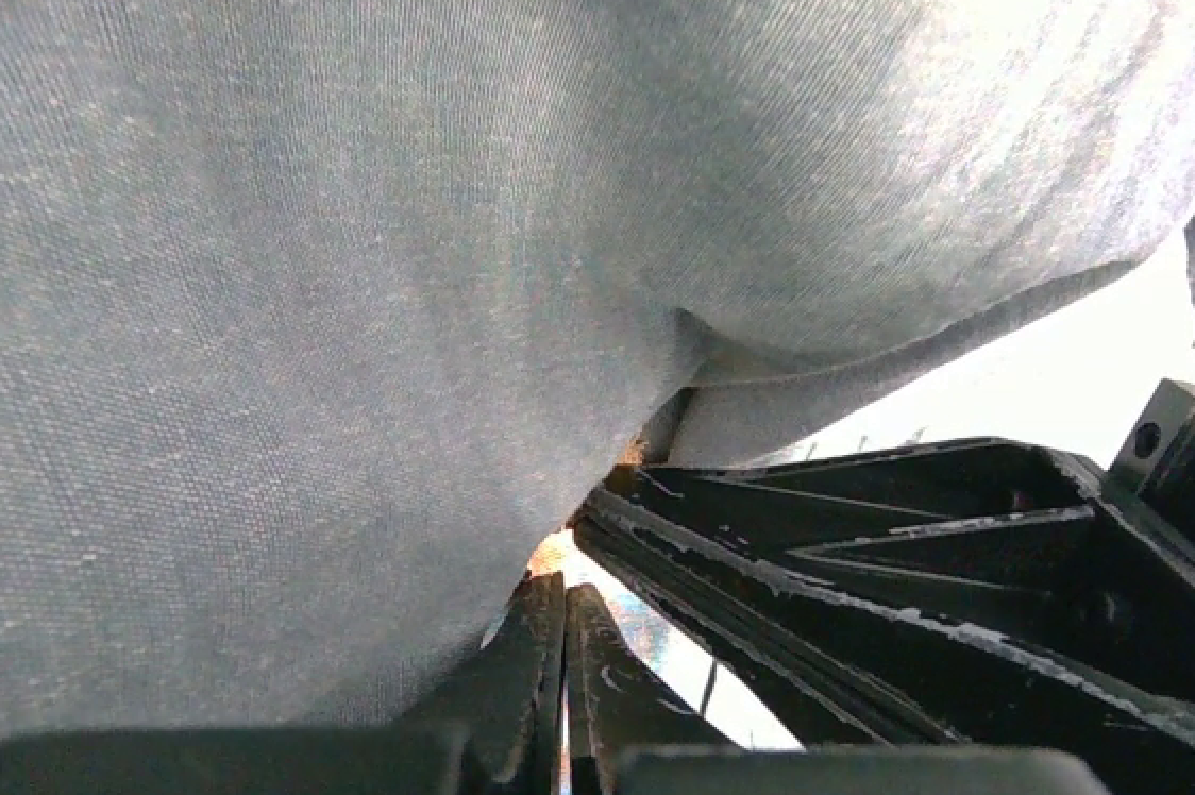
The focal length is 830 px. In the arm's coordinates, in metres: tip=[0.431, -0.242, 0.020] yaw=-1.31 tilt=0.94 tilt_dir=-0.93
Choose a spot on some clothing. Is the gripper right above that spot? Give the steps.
Clothing: at (320, 283)
Where the gripper would land: (566, 589)
Gap right in the image ≈ -0.039 m
Gap up in the image ≈ 0.065 m
Image right, in the arm's axes = (cos(yaw), sin(yaw)) = (cos(-1.31), sin(-1.31)) = (0.258, -0.966)
Image up, in the arm's axes = (-sin(yaw), cos(yaw)) = (0.966, 0.258)
Move = gap right × image right + gap up × image up = -0.039 × (0.258, -0.966) + 0.065 × (0.966, 0.258) = (0.053, 0.054) m
Target = tip + move = (0.431, -0.242) + (0.053, 0.054) = (0.484, -0.188) m
Length of the move = √(0.053² + 0.054²) = 0.076 m
Lined up (within 0.02 m)? 0.076 ≥ 0.02, so no
